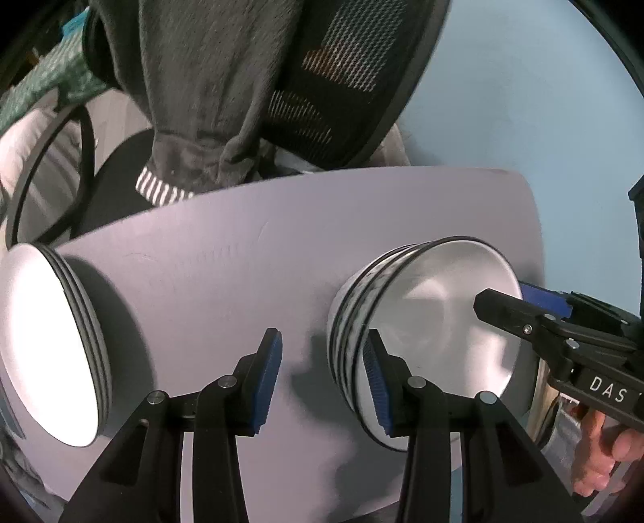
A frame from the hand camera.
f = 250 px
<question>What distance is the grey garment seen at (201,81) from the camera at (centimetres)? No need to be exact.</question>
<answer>19 centimeters</answer>
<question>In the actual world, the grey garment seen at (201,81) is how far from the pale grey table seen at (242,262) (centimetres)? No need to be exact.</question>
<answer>23 centimeters</answer>
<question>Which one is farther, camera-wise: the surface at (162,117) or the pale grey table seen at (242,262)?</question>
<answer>the surface at (162,117)</answer>
